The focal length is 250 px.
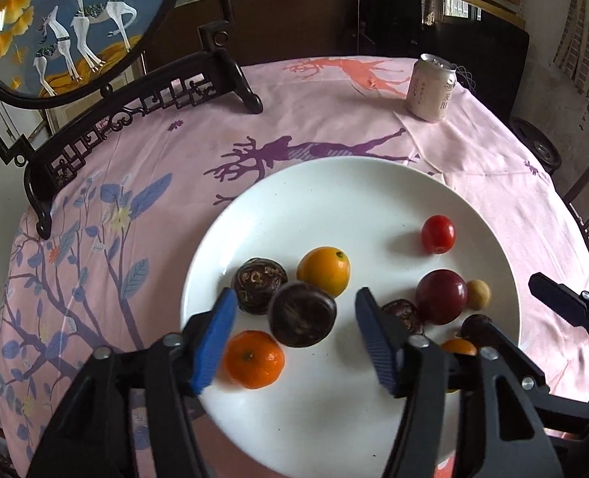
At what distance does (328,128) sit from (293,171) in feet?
0.396

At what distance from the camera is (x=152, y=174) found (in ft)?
0.865

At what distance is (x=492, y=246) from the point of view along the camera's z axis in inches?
6.59

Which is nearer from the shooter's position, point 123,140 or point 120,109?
point 120,109

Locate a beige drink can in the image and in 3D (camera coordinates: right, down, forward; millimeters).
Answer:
(432, 88), at (183, -197, 254)

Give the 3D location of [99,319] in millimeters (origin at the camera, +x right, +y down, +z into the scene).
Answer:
(-187, 80, 181)

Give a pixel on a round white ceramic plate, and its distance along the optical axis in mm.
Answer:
[376, 196], 217 mm

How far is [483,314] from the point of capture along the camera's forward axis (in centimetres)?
14.4

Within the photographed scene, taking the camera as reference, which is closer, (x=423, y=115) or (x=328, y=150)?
(x=328, y=150)

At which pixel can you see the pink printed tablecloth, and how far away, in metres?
(130, 179), 0.263 metres

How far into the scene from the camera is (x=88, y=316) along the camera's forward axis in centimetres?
18.2

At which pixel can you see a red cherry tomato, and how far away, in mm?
(438, 234), 176 mm

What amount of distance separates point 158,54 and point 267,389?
1.141 m

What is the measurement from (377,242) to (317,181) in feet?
0.242

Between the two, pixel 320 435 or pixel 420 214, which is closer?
pixel 320 435

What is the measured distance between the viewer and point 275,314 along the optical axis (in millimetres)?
135

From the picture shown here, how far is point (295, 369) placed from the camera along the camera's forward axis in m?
0.158

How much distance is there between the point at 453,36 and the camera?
3.869ft

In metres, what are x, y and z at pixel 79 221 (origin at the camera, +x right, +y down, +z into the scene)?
(-0.281, -0.019, 0.240)

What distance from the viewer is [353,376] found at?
153 mm

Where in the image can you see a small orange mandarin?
(254,359)

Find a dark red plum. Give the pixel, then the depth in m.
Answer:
(441, 296), 0.145 m

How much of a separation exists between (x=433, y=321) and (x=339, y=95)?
1.079 feet
